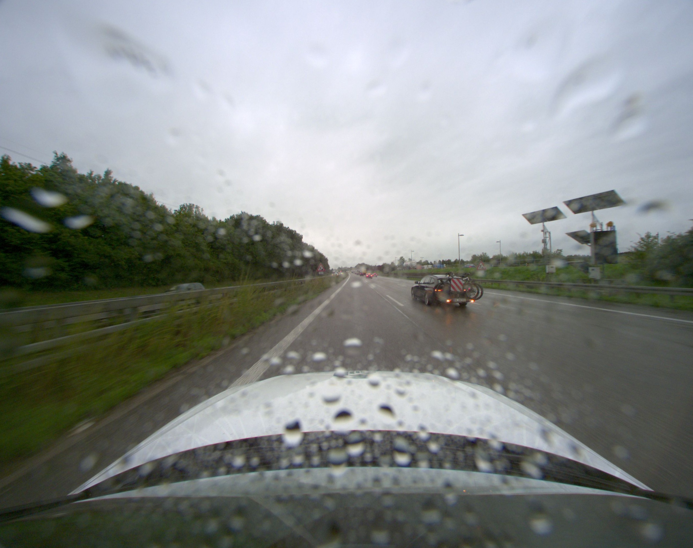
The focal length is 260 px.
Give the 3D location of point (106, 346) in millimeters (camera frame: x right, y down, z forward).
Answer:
(-3716, 1105, 3927)

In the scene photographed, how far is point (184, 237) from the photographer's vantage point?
48.4m

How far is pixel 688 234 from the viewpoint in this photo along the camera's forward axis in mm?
13392

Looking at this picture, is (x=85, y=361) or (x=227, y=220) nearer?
(x=85, y=361)

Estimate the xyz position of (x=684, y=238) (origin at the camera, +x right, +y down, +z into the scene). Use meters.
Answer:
(17.37, -1.73, 13.54)

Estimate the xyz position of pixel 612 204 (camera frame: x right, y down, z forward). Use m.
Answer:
(16.40, -4.20, 16.29)

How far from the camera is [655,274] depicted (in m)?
16.1

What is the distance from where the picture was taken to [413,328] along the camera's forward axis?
7096mm

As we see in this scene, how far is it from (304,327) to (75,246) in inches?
1207

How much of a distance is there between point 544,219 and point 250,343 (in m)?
24.8

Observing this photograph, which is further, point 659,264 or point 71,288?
point 71,288

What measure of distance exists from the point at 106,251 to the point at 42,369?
112ft

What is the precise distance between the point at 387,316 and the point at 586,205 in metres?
17.7

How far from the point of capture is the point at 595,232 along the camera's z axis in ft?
52.9

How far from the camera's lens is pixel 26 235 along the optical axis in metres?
21.1

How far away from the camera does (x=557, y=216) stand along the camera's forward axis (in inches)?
824

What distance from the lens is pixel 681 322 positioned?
7.46 meters

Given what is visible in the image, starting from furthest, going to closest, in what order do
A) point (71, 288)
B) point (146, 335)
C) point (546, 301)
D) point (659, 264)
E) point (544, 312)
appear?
1. point (71, 288)
2. point (659, 264)
3. point (546, 301)
4. point (544, 312)
5. point (146, 335)

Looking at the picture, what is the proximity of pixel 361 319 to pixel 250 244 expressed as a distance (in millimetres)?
66059

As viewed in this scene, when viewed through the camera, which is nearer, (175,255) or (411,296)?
(411,296)

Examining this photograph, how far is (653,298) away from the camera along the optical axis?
1218cm

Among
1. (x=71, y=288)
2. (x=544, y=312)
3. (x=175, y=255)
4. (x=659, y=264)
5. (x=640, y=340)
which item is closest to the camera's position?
(x=640, y=340)

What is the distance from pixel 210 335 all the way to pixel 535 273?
2911 cm
